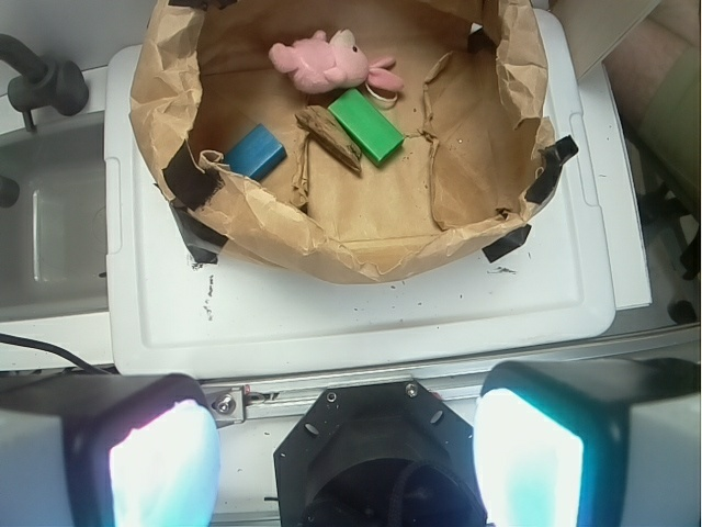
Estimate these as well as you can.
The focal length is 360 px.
Which direction, left or right as seen by the camera, moves the blue block at pixel 257,154 horizontally farther from the green block at pixel 369,129?
left
Someone behind the camera has a finger on the blue block at pixel 257,154. Should I tell them to slide it left or right to reach the green block at pixel 369,129?
right
